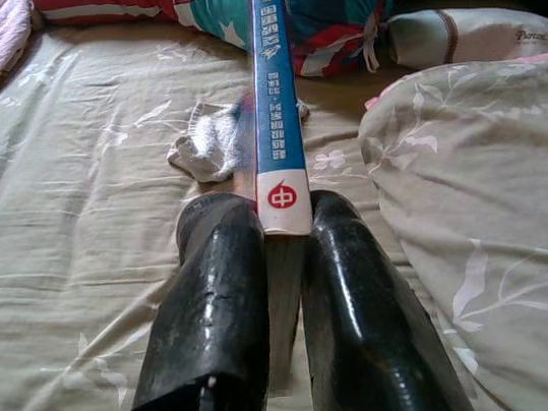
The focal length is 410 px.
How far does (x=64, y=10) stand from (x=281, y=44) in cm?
98.8

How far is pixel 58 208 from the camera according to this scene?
539mm

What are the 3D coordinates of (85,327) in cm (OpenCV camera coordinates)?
(-19.6, 12.6, 41.6)

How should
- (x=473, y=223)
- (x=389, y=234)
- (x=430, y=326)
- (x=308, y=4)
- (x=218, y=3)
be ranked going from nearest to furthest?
(x=430, y=326), (x=473, y=223), (x=389, y=234), (x=308, y=4), (x=218, y=3)

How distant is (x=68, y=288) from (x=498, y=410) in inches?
16.71

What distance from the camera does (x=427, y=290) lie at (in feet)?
1.315

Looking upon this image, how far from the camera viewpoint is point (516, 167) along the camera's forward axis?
367mm

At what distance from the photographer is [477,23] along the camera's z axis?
640 millimetres

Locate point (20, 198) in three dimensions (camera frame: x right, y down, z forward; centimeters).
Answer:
(-35.8, -0.9, 55.5)

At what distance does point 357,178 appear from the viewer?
1.703 feet

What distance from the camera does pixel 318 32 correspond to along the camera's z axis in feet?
1.910

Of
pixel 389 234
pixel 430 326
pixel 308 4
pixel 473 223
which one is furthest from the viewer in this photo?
pixel 308 4

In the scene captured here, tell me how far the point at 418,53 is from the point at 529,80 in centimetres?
24.1

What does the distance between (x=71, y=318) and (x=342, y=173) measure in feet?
1.180

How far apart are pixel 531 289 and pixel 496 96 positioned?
0.725 ft

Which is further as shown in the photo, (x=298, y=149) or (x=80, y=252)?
(x=80, y=252)

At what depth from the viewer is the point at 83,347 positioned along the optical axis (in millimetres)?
399

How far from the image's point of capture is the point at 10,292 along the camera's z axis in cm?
45.3

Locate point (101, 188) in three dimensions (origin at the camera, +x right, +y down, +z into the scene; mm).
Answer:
(-244, -23, 559)

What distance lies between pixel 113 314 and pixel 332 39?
47.1 cm

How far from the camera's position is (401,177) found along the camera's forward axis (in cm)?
44.4

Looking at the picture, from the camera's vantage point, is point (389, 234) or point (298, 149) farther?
point (389, 234)

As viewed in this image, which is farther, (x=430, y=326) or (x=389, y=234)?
(x=389, y=234)
